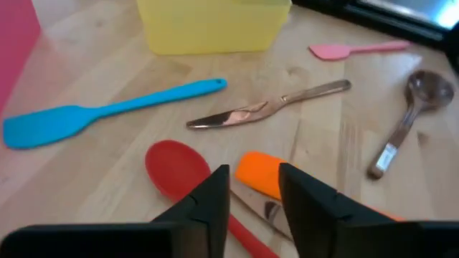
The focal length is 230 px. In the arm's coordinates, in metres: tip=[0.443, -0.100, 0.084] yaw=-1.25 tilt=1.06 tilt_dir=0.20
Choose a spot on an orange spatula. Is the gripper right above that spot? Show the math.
Orange spatula: at (259, 172)
Spot straight below the gripper: (220, 228)
Offset right in the image ~ 0.032 m
Offset up in the image ~ 0.048 m
Image right, in the arm's axes = (cos(yaw), sin(yaw)) = (cos(-1.25), sin(-1.25)) = (0.315, -0.949)
Image up, in the arm's axes = (-sin(yaw), cos(yaw)) = (0.949, 0.315)
Move = offset right * image right + offset up * image up = 0.032 * (0.315, -0.949) + 0.048 * (0.949, 0.315) = (0.056, -0.015) m
New position = tip + move = (0.443, -0.100) + (0.056, -0.015) = (0.499, -0.115) m
Length of the move = sqrt(0.056**2 + (-0.015)**2) = 0.058 m
Lined up (within 0.02 m)? 0.058 >= 0.02, so no
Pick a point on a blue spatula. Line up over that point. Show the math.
Blue spatula: at (108, 113)
Spot straight below the gripper: (220, 228)
Offset right in the image ~ -0.110 m
Offset up in the image ~ 0.095 m
Image right, in the arm's axes = (cos(yaw), sin(yaw)) = (cos(-1.25), sin(-1.25)) = (0.315, -0.949)
Image up, in the arm's axes = (-sin(yaw), cos(yaw)) = (0.949, 0.315)
Move = offset right * image right + offset up * image up = -0.110 * (0.315, -0.949) + 0.095 * (0.949, 0.315) = (0.056, 0.134) m
New position = tip + move = (0.443, -0.100) + (0.056, 0.134) = (0.499, 0.034) m
Length of the move = sqrt(0.056**2 + 0.134**2) = 0.145 m
Lined up to begin with (within 0.02 m)? 0.145 >= 0.02, so no
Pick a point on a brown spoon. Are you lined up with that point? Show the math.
Brown spoon: at (432, 89)
Spot straight below the gripper: (220, 228)
Offset right in the image ~ 0.283 m
Offset up in the image ~ 0.194 m
Image right, in the arm's axes = (cos(yaw), sin(yaw)) = (cos(-1.25), sin(-1.25)) = (0.315, -0.949)
Image up, in the arm's axes = (-sin(yaw), cos(yaw)) = (0.949, 0.315)
Move = offset right * image right + offset up * image up = 0.283 * (0.315, -0.949) + 0.194 * (0.949, 0.315) = (0.273, -0.207) m
New position = tip + move = (0.443, -0.100) + (0.273, -0.207) = (0.716, -0.307) m
Length of the move = sqrt(0.273**2 + (-0.207)**2) = 0.343 m
Lined up (within 0.02 m)? 0.343 >= 0.02, so no
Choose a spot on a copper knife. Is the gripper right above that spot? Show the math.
Copper knife: at (265, 110)
Spot straight below the gripper: (220, 228)
Offset right in the image ~ 0.044 m
Offset up in the image ~ 0.127 m
Image right, in the arm's axes = (cos(yaw), sin(yaw)) = (cos(-1.25), sin(-1.25)) = (0.315, -0.949)
Image up, in the arm's axes = (-sin(yaw), cos(yaw)) = (0.949, 0.315)
Move = offset right * image right + offset up * image up = 0.044 * (0.315, -0.949) + 0.127 * (0.949, 0.315) = (0.134, -0.002) m
New position = tip + move = (0.443, -0.100) + (0.134, -0.002) = (0.577, -0.102) m
Length of the move = sqrt(0.134**2 + (-0.002)**2) = 0.134 m
Lined up (within 0.02 m)? 0.134 >= 0.02, so no
